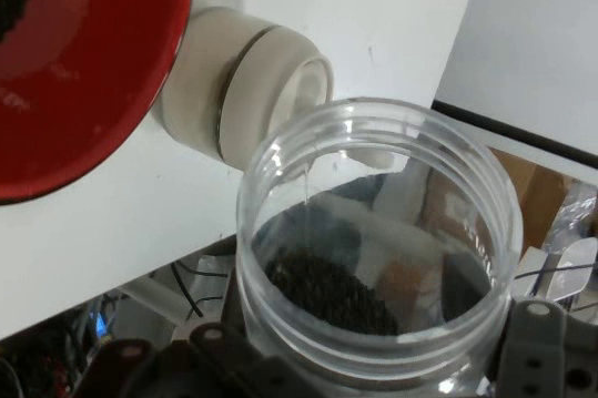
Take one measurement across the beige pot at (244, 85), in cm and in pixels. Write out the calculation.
Physical size ≈ 7.8 cm
Edge pixels: (217, 160), (274, 24)
Apparent size = sqrt((274 - 217)^2 + (160 - 24)^2) = 147 px
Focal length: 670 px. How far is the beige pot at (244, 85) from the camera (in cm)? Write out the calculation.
Distance from the camera = focal length * physical size / apparent size = 670 * 7.8 / 147 = 35.6 cm
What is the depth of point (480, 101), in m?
1.201
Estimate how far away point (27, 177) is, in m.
0.246
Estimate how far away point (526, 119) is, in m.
1.167
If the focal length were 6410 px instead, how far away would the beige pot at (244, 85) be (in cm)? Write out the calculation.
Distance from the camera = focal length * physical size / apparent size = 6410 * 7.8 / 147 = 340.1 cm
